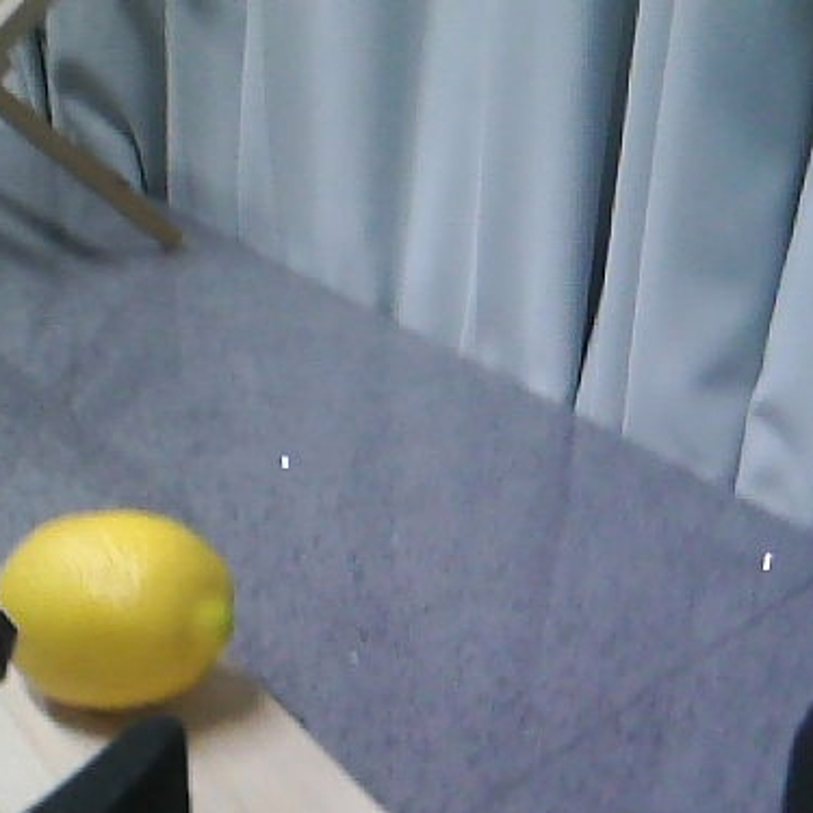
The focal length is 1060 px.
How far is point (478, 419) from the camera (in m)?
0.68
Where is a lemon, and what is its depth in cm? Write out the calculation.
Pixel: (115, 597)
Edge pixels: (113, 510), (113, 707)
Apparent size = 707 - 510 = 197 px
Actual size ≈ 6.6 cm
Depth = focal length × actual size / apparent size = 1060 × 6.6 / 197 = 35.5 cm
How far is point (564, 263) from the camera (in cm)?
67.3
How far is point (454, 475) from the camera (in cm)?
60.6
